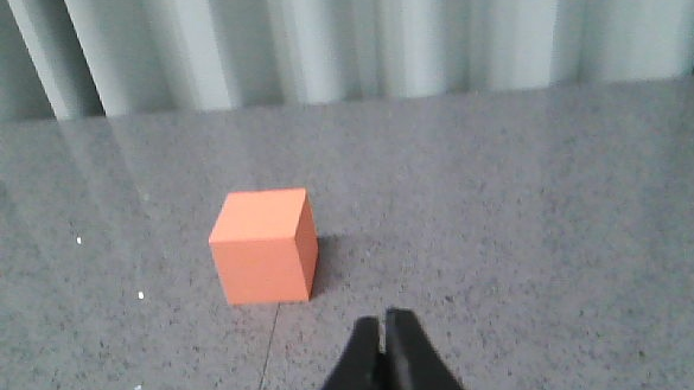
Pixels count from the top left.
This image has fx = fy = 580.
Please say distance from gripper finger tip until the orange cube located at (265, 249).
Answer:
Around 295 mm to the orange cube located at (265, 249).
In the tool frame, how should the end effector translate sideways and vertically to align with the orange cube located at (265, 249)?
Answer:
To line the gripper up with the orange cube located at (265, 249) in its own frame, it should move 81 mm to the left and 103 mm down.
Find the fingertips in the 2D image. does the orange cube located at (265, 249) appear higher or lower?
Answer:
In the 2D image, the orange cube located at (265, 249) appears higher than the fingertips.
